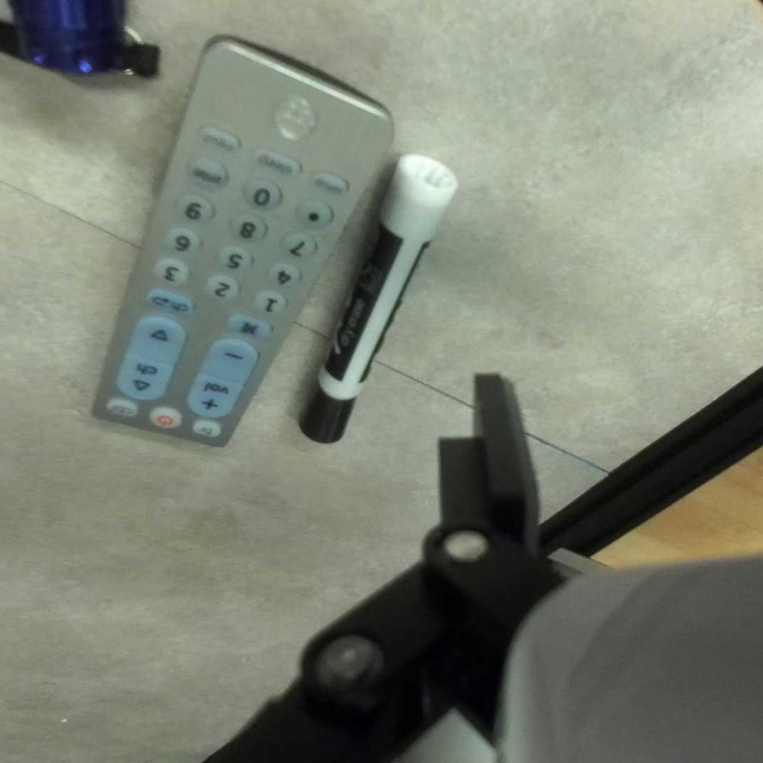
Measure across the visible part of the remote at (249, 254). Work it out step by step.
Actual size ≈ 4.7 cm
Edge pixels: (149, 222), (316, 276)
Size in the image = √((316 − 149)² + (276 − 222)²) = 176 px
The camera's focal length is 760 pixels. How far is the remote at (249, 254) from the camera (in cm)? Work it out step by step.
Depth = focal length × actual size / size in the image = 760 × 4.7 / 176 = 20.3 cm
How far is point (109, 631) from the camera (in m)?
0.415
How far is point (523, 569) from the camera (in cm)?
10.0
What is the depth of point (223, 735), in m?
0.534
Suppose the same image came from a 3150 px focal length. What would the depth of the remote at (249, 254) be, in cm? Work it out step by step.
Depth = focal length × actual size / size in the image = 3150 × 4.7 / 176 = 84.1 cm
